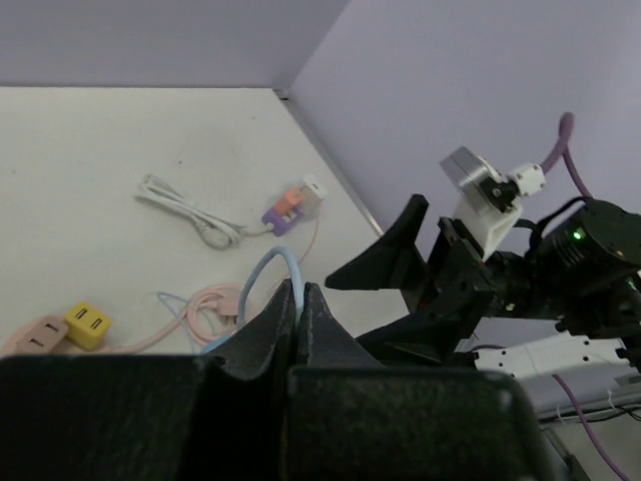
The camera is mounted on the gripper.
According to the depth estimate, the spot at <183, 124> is 73.6 cm from the camera.
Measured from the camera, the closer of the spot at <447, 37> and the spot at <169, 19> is the spot at <169, 19>.
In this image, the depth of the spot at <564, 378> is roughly 84.8 cm.
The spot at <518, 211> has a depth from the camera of 28.1 cm.
